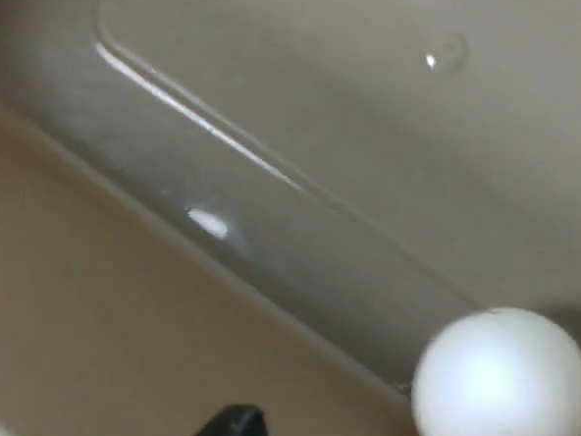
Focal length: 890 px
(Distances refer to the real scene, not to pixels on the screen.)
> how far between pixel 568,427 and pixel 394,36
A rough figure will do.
~0.11 m.
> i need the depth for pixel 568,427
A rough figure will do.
~0.19 m.
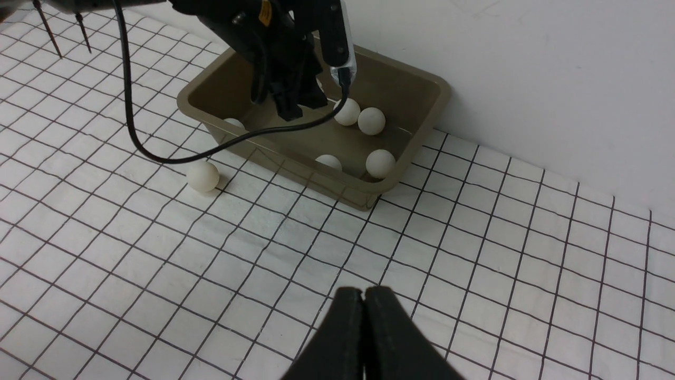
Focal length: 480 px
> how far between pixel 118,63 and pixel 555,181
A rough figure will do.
~0.72 m.
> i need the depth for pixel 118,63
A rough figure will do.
~0.81 m.
